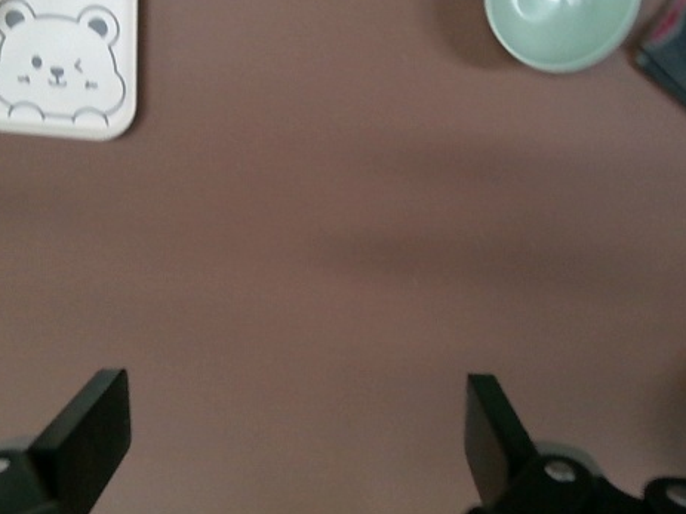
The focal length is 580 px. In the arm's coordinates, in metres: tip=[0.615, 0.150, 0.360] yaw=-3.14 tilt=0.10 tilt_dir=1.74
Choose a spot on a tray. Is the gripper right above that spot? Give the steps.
Tray: at (37, 58)
Going straight down, the gripper lands at: (317, 157)
Error right in the picture ≈ -0.237 m
Error up in the picture ≈ 0.091 m
Picture right, in the arm's axes = (cos(yaw), sin(yaw)) = (cos(-3.14), sin(-3.14)) = (-1.000, -0.002)
Picture up, in the arm's axes = (-sin(yaw), cos(yaw)) = (0.002, -1.000)
Move = error right × picture right + error up × picture up = -0.237 × (-1.000, -0.002) + 0.091 × (0.002, -1.000) = (0.237, -0.091) m
Goal = tip + move = (0.615, 0.150) + (0.237, -0.091) = (0.852, 0.059) m
Length of the move = √(0.237² + (-0.091)²) = 0.254 m
Lined up (within 0.02 m)? 0.254 ≥ 0.02, so no
